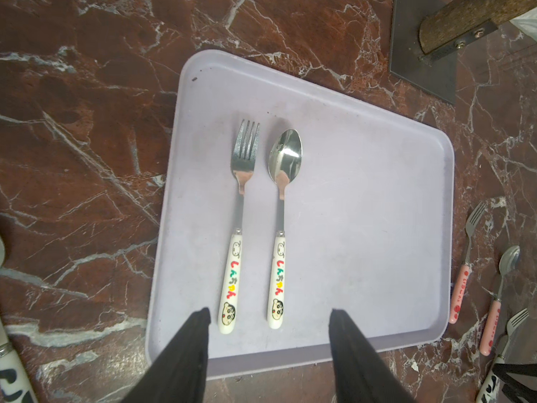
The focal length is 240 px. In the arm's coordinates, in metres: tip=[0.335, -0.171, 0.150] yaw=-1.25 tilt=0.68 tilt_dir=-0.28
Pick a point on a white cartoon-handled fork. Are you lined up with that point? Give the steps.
White cartoon-handled fork: at (239, 211)
Spot straight below the gripper: (206, 258)
Gap right in the image ≈ 0.030 m
Gap up in the image ≈ 0.039 m
Image right, in the arm's axes = (cos(yaw), sin(yaw)) = (cos(-1.25), sin(-1.25)) = (0.315, -0.949)
Image up, in the arm's axes = (-sin(yaw), cos(yaw)) = (0.949, 0.315)
Move = gap right · image right + gap up · image up = 0.030 · (0.315, -0.949) + 0.039 · (0.949, 0.315) = (0.046, -0.016) m
Target = tip + move = (0.335, -0.171) + (0.046, -0.016) = (0.381, -0.187) m
Distance to move = √(0.046² + (-0.016)²) = 0.049 m
Lined up (within 0.02 m)? 0.049 ≥ 0.02, so no
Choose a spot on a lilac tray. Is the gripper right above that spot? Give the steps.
Lilac tray: at (372, 215)
Spot straight below the gripper: (206, 258)
Gap right in the image ≈ 0.198 m
Gap up in the image ≈ 0.032 m
Image right, in the arm's axes = (cos(yaw), sin(yaw)) = (cos(-1.25), sin(-1.25)) = (0.315, -0.949)
Image up, in the arm's axes = (-sin(yaw), cos(yaw)) = (0.949, 0.315)
Move = gap right · image right + gap up · image up = 0.198 · (0.315, -0.949) + 0.032 · (0.949, 0.315) = (0.093, -0.178) m
Target = tip + move = (0.335, -0.171) + (0.093, -0.178) = (0.428, -0.349) m
Distance to move = √(0.093² + (-0.178)²) = 0.201 m
Lined up (within 0.02 m)? 0.201 ≥ 0.02, so no
